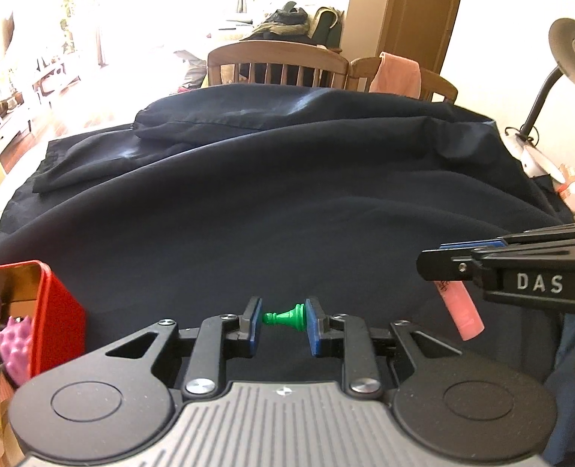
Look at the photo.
How much distance separates the camera from the point at (x=248, y=93), in cm? -> 35.4
Need depth of the point at (x=128, y=54) from the camera. [cm] -> 309.0
Looking at this photo, what's the depth of the point at (x=432, y=297), in cm? -> 21.9
How far from the point at (x=100, y=266) is the point at (x=248, y=93), in cm? -> 28.9
Which is nearer in depth, the point at (x=290, y=362) or the point at (x=100, y=266)? -> point at (x=290, y=362)
